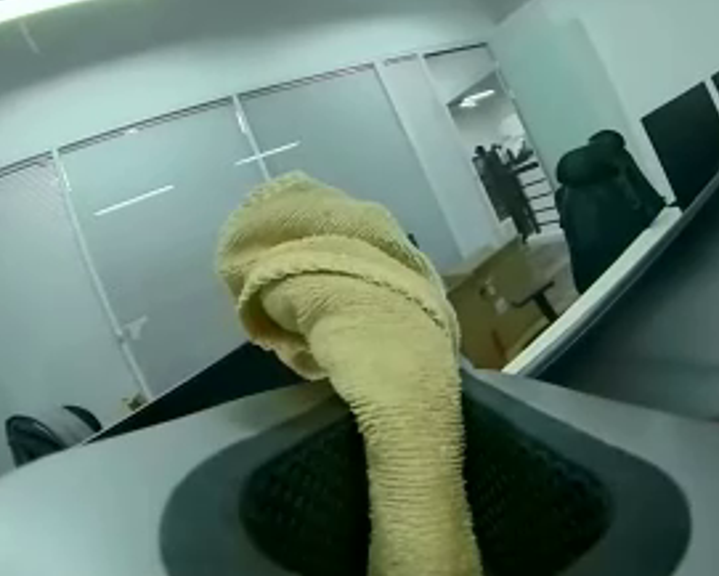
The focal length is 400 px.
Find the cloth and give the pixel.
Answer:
(362, 383)

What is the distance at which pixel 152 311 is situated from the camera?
229.6cm

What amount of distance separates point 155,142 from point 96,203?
20.19 inches

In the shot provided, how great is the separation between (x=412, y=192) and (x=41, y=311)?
258.2 cm

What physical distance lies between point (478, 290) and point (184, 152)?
210.8cm

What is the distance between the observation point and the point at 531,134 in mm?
3546

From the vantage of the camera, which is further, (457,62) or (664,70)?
(457,62)

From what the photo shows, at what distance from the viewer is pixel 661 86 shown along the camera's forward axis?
2.374 meters

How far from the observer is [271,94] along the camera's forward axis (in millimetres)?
2546

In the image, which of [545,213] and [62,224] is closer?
[62,224]

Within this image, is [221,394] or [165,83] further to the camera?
[165,83]

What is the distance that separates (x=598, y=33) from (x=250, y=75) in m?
2.913

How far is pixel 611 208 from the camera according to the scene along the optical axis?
5.169 feet

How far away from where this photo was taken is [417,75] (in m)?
3.036

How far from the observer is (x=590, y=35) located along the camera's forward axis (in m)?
2.627

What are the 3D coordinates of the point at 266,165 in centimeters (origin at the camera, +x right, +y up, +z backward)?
(-63.0, 78.8, -254.5)

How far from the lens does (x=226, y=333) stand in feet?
8.091

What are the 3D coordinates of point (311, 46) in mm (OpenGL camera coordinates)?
(-401, 1798, -2646)
